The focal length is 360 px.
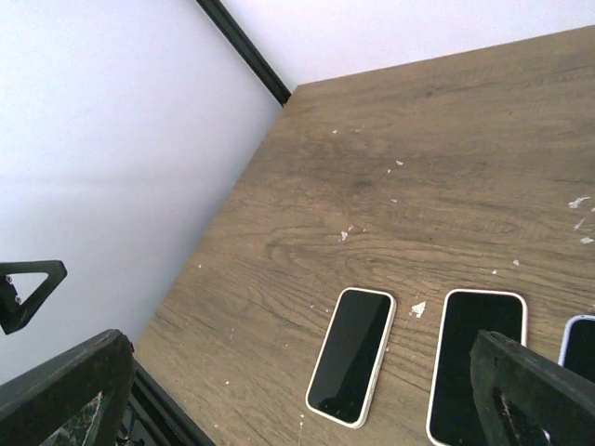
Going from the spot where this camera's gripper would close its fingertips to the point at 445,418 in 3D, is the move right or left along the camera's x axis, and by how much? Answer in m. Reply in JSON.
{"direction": "right", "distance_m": 0.135}

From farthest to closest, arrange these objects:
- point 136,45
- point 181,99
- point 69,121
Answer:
point 181,99, point 136,45, point 69,121

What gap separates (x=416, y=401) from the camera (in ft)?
1.178

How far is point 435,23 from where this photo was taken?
23.10 inches

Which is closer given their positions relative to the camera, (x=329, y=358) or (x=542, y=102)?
(x=329, y=358)

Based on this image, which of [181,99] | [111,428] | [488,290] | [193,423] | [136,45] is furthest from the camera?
[181,99]

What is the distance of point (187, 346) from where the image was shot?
1.982 ft

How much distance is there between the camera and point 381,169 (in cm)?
56.5

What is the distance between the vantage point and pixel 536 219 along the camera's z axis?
0.386 meters

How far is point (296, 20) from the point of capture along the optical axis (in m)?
0.720

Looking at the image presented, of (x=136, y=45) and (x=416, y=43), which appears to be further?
(x=136, y=45)

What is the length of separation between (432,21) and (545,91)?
220 mm

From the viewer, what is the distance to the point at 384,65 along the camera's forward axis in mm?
714

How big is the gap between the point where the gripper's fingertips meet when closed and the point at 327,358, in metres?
0.362

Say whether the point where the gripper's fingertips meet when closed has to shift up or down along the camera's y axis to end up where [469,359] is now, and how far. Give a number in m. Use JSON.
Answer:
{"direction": "down", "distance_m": 0.095}

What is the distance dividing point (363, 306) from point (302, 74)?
616mm

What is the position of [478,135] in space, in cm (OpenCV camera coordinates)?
(25.0, -12.0, 49.2)

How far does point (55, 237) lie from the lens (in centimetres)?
64.0

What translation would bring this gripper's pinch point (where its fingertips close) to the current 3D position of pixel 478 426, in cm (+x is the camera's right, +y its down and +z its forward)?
(15.6, 14.2, 21.4)

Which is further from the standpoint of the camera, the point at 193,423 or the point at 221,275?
the point at 221,275

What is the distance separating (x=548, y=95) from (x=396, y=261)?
291mm

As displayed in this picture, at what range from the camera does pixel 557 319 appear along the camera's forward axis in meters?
0.328

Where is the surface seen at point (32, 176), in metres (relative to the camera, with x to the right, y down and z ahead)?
(-0.445, -0.079, 0.605)

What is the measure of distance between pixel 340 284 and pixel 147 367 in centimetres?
39.2

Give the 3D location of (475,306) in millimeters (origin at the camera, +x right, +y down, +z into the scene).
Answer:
(182, 84, 365)

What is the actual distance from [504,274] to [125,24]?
748mm

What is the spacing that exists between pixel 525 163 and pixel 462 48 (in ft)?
0.920
